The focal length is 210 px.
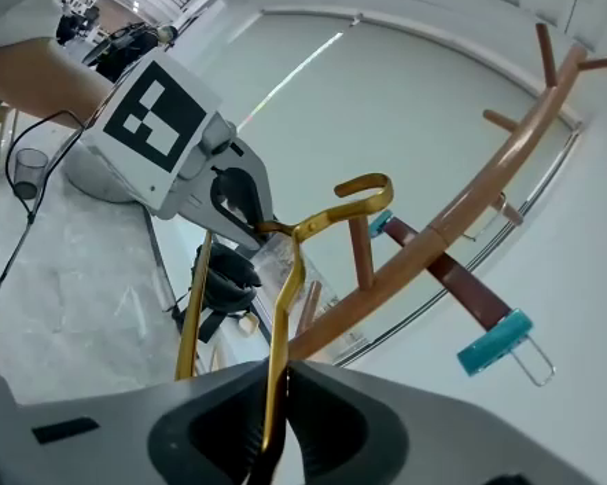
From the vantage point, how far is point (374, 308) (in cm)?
21.3

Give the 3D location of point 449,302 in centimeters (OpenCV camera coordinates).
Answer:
(54.3, 21.2, 67.3)

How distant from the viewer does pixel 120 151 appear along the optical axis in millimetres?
84

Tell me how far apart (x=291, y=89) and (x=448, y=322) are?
174.8 centimetres

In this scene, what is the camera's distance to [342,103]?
3.949ft

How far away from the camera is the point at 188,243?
1262 millimetres

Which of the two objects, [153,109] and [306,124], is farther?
[306,124]

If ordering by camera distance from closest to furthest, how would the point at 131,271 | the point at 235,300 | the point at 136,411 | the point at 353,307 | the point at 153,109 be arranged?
the point at 136,411
the point at 153,109
the point at 353,307
the point at 235,300
the point at 131,271

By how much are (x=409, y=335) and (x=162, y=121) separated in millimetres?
841

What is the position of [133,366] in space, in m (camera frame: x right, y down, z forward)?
(-0.844, 0.616, 0.735)

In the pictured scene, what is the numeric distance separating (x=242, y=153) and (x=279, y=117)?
4.913 ft

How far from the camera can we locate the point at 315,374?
8.3cm

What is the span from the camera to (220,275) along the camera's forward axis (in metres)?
0.973

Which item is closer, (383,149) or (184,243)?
(383,149)

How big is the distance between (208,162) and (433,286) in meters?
0.979

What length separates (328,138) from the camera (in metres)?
1.198

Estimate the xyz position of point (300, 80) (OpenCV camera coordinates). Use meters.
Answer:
(-0.001, -1.265, 1.414)

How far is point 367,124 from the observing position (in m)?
1.106

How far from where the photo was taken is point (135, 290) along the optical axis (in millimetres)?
1064

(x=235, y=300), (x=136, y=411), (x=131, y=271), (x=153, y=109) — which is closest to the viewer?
(x=136, y=411)

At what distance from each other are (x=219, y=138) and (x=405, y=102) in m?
1.317

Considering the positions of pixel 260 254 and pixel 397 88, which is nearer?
pixel 397 88

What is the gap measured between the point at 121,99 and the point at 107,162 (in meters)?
0.035
